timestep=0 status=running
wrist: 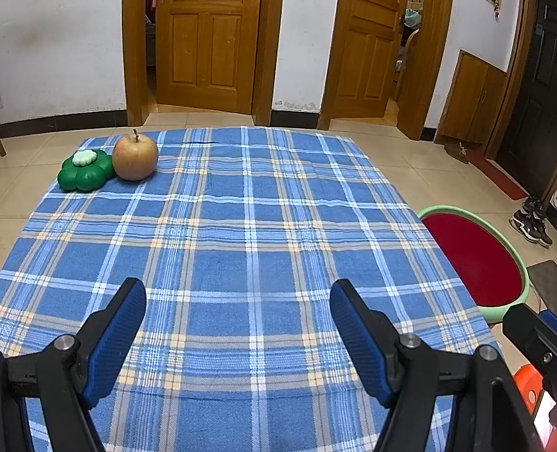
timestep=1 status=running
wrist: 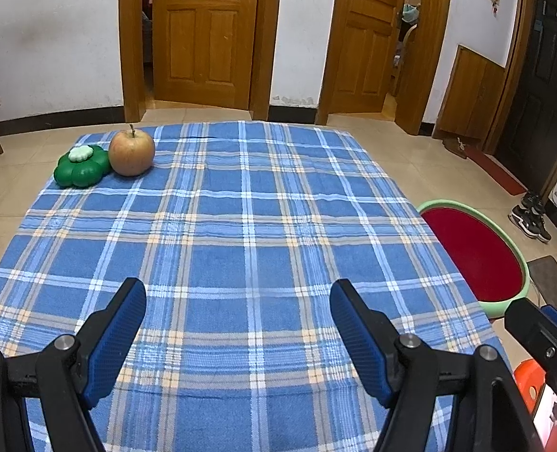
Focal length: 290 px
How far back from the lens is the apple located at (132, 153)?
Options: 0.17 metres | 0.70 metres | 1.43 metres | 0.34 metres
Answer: 0.34 metres
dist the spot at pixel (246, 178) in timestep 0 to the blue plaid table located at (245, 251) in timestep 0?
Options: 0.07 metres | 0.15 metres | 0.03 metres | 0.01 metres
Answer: 0.15 metres
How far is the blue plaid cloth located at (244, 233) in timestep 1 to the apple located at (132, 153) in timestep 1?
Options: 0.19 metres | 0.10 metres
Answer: 0.19 metres
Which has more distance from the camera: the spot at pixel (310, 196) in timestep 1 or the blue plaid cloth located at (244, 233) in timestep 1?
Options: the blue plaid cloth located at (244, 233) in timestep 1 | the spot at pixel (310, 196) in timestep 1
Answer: the spot at pixel (310, 196) in timestep 1
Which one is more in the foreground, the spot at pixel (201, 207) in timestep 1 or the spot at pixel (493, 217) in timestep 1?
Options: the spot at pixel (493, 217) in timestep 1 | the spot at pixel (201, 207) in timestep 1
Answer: the spot at pixel (201, 207) in timestep 1
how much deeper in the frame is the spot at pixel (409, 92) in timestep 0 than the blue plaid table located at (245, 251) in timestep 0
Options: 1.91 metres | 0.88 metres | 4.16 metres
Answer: 1.91 metres
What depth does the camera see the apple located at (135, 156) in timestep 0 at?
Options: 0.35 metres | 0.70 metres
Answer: 0.35 metres
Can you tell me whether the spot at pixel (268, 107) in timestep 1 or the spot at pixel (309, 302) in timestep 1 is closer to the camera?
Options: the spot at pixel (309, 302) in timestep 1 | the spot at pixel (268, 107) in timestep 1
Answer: the spot at pixel (309, 302) in timestep 1
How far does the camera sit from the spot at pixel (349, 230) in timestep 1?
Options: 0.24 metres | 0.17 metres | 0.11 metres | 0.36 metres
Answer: 0.36 metres
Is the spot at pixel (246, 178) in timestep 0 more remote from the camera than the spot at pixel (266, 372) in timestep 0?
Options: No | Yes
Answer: Yes
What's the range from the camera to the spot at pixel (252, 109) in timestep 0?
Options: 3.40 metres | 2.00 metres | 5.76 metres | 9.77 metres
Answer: 2.00 metres
